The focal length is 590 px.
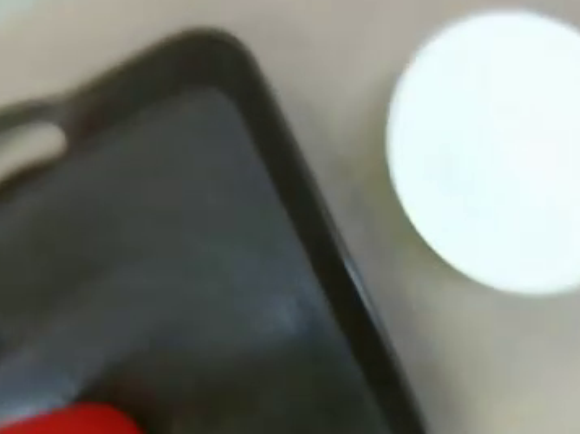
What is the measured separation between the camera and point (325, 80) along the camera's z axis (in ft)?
0.91

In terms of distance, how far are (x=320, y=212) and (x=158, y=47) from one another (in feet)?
0.36

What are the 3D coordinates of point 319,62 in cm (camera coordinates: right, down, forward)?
(1.4, -7.5, 27.8)

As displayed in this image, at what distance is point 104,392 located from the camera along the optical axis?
268 millimetres

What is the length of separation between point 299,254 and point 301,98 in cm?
7.4

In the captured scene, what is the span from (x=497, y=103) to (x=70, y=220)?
19.9 centimetres

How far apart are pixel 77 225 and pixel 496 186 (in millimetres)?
188

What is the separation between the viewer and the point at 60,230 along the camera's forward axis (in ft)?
0.88

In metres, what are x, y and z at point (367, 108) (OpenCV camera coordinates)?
(0.037, -0.053, 0.279)

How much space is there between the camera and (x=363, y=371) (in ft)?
0.88

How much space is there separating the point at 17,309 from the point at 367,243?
0.578ft

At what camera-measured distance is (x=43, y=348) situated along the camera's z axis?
0.27 metres

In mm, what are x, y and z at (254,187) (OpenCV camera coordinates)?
(-16, -14, 270)

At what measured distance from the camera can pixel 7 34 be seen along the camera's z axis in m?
0.27

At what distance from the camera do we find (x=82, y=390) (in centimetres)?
26.9

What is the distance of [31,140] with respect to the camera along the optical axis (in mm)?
271

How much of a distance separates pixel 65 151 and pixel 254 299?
0.12 meters

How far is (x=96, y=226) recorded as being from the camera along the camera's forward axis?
26.6 cm
